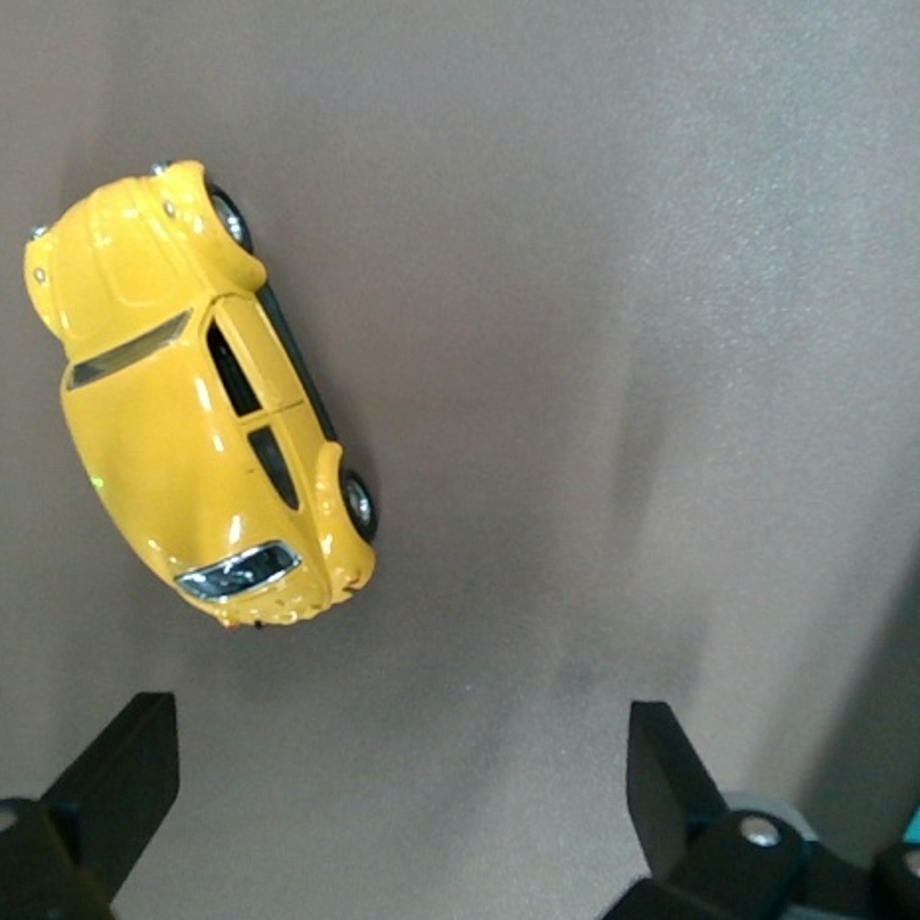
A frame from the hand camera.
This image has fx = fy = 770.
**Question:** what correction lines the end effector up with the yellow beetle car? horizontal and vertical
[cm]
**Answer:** 3.6 cm left and 6.4 cm up

